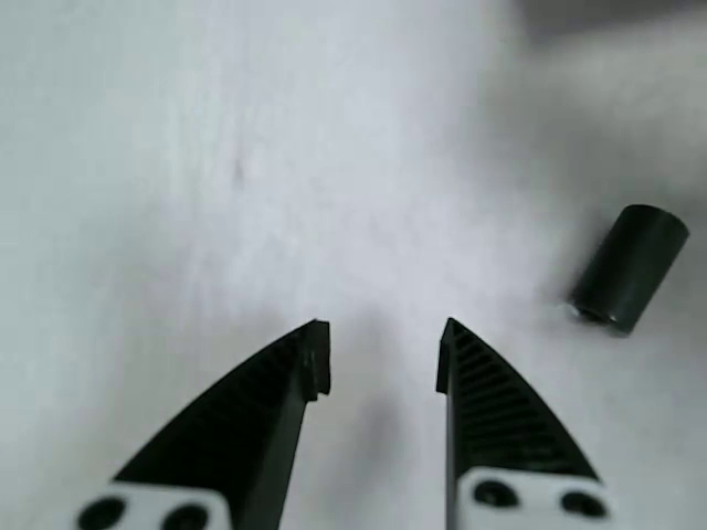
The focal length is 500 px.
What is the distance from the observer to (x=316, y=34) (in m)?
0.199

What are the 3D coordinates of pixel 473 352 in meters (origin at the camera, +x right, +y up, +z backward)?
(0.028, -0.021, -0.118)

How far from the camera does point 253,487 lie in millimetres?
79

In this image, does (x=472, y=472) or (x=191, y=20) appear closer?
(x=472, y=472)

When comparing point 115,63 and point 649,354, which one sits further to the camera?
point 115,63

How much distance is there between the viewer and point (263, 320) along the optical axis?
0.167 m

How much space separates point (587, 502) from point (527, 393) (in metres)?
0.029

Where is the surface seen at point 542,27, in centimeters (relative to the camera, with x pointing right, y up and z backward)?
(6.7, 8.4, -17.7)

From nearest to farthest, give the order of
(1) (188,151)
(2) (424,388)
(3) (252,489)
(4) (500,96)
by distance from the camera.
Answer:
(3) (252,489)
(2) (424,388)
(4) (500,96)
(1) (188,151)

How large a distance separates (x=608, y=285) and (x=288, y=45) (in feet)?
0.485

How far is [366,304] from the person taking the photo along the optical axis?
0.527 ft

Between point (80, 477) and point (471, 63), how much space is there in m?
0.194

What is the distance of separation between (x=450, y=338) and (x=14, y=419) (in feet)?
0.513

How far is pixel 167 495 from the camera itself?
7.3 cm

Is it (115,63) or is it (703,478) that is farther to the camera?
(115,63)

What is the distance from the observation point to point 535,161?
0.535 ft

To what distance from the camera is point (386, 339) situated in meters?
0.156

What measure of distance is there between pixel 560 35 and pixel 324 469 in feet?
0.539

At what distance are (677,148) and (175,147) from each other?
17.6 centimetres

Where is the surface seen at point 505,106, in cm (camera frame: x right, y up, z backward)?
(5.2, 5.4, -17.1)

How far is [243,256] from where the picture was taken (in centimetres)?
17.6

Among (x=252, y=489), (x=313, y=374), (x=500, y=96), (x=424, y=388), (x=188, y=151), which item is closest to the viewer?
(x=252, y=489)

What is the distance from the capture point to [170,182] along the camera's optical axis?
7.57 inches
